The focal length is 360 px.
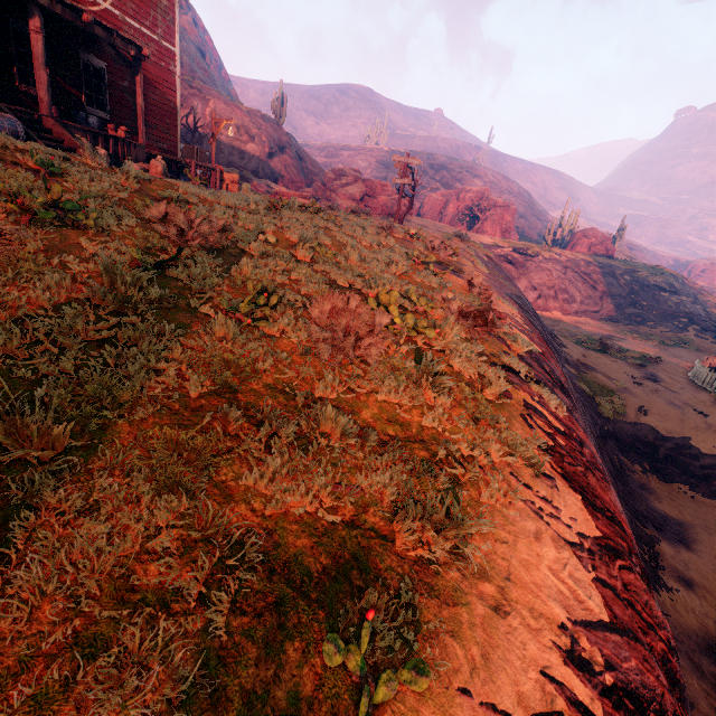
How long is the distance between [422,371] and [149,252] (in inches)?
168

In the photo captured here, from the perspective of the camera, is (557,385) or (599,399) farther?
(599,399)

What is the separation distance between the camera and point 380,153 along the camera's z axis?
64.1 m

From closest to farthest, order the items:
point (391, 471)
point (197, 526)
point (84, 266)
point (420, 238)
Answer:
point (197, 526)
point (391, 471)
point (84, 266)
point (420, 238)

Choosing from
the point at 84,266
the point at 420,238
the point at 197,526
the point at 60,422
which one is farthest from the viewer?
the point at 420,238

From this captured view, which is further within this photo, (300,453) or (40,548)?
(300,453)

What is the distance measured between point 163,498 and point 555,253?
40804mm

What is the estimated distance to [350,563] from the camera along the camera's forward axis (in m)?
2.47

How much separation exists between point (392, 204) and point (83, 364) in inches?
1244

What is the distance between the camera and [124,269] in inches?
182

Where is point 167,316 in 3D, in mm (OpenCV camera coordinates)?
(-2187, -481, 4105)

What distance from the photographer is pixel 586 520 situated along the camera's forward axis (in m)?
3.98

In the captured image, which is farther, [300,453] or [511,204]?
[511,204]

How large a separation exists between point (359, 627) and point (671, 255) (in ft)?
342

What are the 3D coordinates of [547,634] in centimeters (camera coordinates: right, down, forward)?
(136, 198, 256)

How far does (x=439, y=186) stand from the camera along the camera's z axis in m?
60.3

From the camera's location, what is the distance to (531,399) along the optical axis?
18.6 feet

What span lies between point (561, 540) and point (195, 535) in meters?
3.34

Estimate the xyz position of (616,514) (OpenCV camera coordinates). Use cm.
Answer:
(346, 208, 478)

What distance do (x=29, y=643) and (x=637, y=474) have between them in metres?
16.4

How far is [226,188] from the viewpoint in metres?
19.2

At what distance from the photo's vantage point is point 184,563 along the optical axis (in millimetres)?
2102

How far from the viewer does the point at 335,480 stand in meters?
2.97
